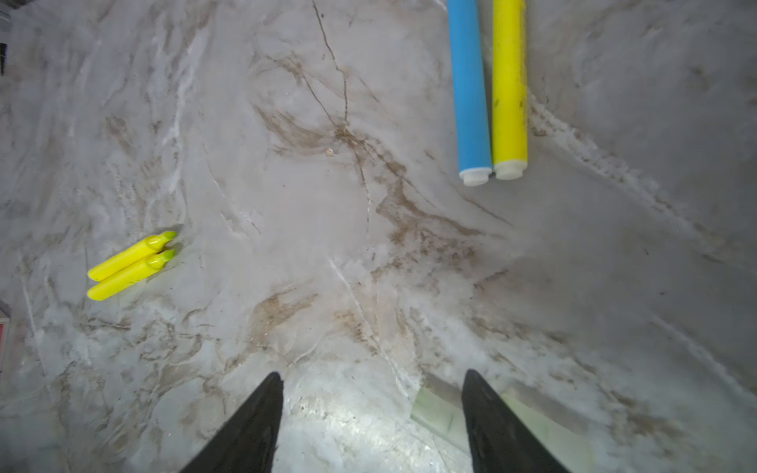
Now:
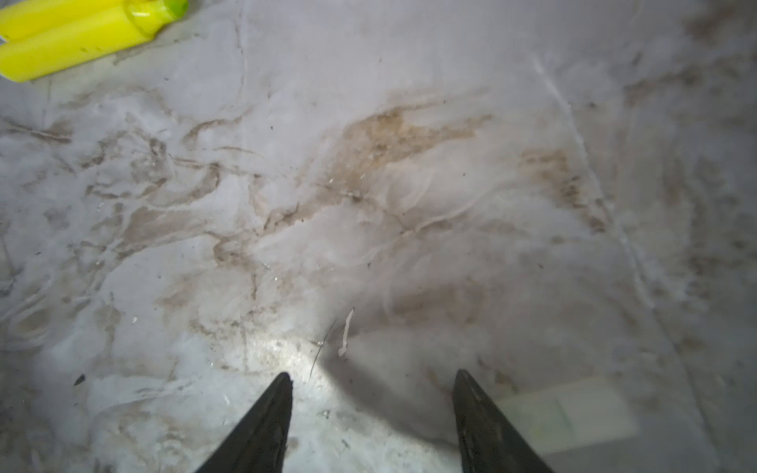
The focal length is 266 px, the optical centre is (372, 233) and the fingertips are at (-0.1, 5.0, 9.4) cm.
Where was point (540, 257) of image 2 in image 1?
[351, 372]
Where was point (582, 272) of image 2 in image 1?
[371, 379]
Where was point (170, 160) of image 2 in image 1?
[177, 335]
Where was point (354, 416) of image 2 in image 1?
out of view
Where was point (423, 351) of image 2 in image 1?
[308, 436]
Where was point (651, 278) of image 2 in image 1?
[403, 379]
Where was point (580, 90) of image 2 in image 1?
[352, 276]
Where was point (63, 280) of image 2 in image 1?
[133, 414]
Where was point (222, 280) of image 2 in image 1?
[208, 404]
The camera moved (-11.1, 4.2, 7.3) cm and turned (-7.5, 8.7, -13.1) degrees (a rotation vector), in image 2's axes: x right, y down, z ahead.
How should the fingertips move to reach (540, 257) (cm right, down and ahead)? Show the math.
Same point in image 1: (351, 372)
Lens distortion: small
Without the rotation = (351, 372) rotated by (7.5, -8.7, 13.1) degrees = (286, 322)
Shift in x = 286 - 540 = -254 px
Pixels from centre = 286 - 372 = -86 px
Depth = (focal length · move right - pixels from centre · move ahead) / shift = (266 · (-11.1) - (-86) · 7.3) / (-254) = (-2952.6 - (-627.8)) / (-254) = -2324.8 / (-254) = 9.2 cm
Right of the camera = (x - centre x) · depth / focal length = (540 - 372) · 9.2 / 266 = 5.8 cm
Down from the camera = (y - centre y) · depth / focal length = (257 - 233) · 9.2 / 266 = 0.8 cm
From the fingertips = (right, down, depth) - fingertips = (5.8, 0.8, 9.2) - (-0.1, 5.0, 9.4) = (5.9, -4.2, -0.2) cm
Would closing now pinch that exact spot? no
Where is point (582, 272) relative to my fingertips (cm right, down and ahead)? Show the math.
Same point in image 1: (371, 379)
Lens distortion: small
Without the rotation = (371, 379) rotated by (7.5, -8.7, 13.1) degrees = (304, 331)
Shift in x = 304 - 582 = -278 px
Pixels from centre = 304 - 372 = -68 px
Depth = (focal length · move right - pixels from centre · move ahead) / shift = (266 · (-11.1) - (-68) · 7.3) / (-278) = (-2952.6 - (-496.4)) / (-278) = -2456.2 / (-278) = 8.8 cm
Right of the camera = (x - centre x) · depth / focal length = (582 - 372) · 8.8 / 266 = 6.9 cm
Down from the camera = (y - centre y) · depth / focal length = (272 - 233) · 8.8 / 266 = 1.3 cm
From the fingertips = (right, down, depth) - fingertips = (6.9, 1.3, 8.8) - (-0.1, 5.0, 9.4) = (7.0, -3.7, -0.6) cm
Would closing now pinch that exact spot? no
